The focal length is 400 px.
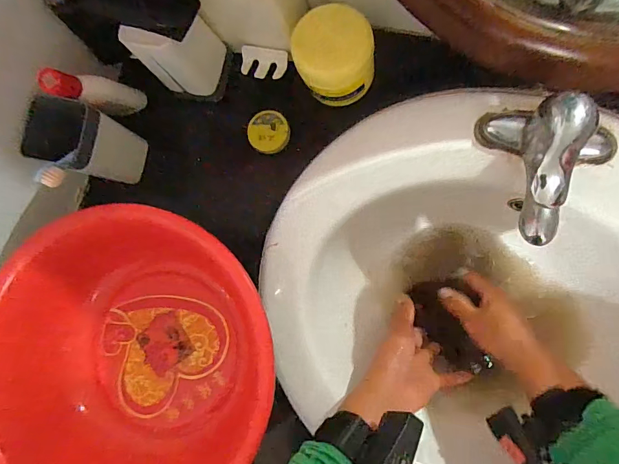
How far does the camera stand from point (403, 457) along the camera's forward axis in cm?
30.9

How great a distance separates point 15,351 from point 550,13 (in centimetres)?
65.1

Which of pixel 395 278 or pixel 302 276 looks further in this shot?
pixel 395 278

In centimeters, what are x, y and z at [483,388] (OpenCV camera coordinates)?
(20.4, 18.2, 46.1)

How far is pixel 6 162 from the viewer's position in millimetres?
420

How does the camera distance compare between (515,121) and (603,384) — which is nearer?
(515,121)

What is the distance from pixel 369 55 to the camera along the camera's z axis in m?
0.408

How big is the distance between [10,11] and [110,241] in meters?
0.228

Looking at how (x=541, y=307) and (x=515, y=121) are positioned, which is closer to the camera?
(x=515, y=121)

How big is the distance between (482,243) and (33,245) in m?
0.497

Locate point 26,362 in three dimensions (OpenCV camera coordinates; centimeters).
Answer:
(-28.0, 13.1, 41.9)

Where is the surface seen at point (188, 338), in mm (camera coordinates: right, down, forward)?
(-132, 118, 452)

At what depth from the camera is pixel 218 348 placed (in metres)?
0.448

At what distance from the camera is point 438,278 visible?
1.704 feet

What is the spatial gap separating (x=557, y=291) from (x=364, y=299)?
0.235m

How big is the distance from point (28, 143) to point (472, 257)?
517mm

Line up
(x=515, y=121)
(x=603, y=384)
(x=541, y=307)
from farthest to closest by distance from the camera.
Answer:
(x=541, y=307), (x=603, y=384), (x=515, y=121)

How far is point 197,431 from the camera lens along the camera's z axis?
0.438 metres

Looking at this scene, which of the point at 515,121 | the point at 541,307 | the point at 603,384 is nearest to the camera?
the point at 515,121

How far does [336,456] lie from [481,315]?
8.62 inches

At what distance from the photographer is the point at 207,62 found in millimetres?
495

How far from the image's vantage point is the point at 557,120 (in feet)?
1.083

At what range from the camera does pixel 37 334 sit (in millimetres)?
427
